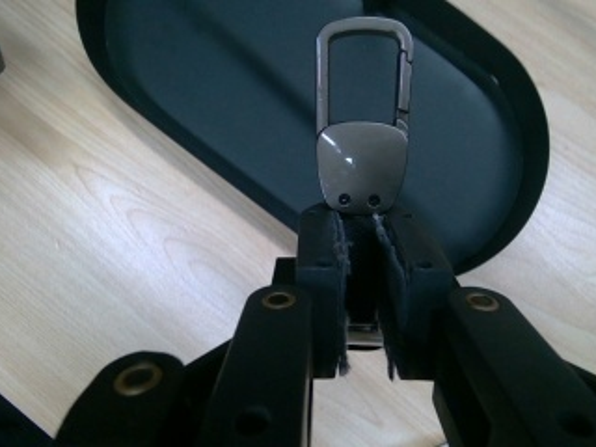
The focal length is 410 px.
lens-to-spot at pixel x=593, y=321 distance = 23.6 cm
lens-to-spot at pixel x=190, y=120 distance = 26.0 cm
lens-to-spot at pixel x=90, y=144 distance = 26.7 cm
